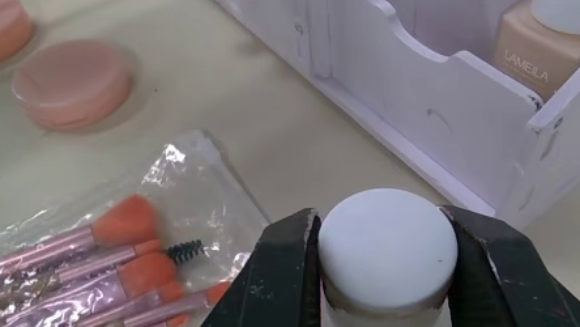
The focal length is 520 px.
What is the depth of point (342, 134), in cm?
24.2
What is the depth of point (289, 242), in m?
0.081
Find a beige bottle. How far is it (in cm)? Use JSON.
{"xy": [549, 34], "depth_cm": 16.2}
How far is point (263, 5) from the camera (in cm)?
25.5
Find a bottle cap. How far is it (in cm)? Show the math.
Position in the image: (387, 241)
Opposite edges: (323, 270), (453, 270)
Span in pixels = 453 - 323 = 130 px
True span: about 2.1 cm
Distance = focal length * true span / span in pixels = 520 * 2.1 / 130 = 8.4 cm
